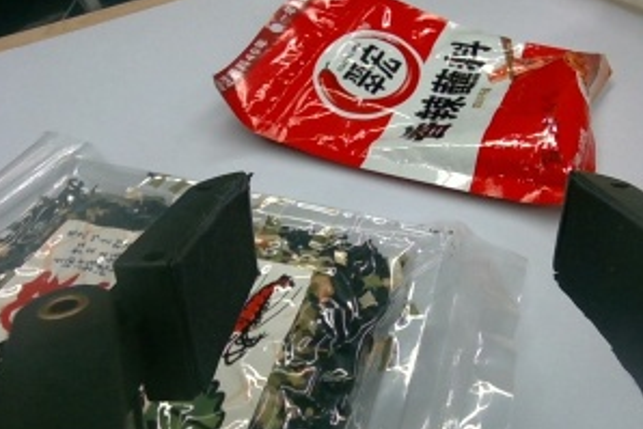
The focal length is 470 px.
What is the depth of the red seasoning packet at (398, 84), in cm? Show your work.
Physical span ~ 20.8 cm
Edges: (257, 36), (594, 151)
Apparent span = sqrt((594 - 257)**2 + (151 - 36)**2) = 356 px
Depth = focal length * physical span / apparent span = 470 * 20.8 / 356 = 27.5 cm
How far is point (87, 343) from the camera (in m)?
0.064
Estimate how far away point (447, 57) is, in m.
0.308
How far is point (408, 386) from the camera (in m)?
0.165
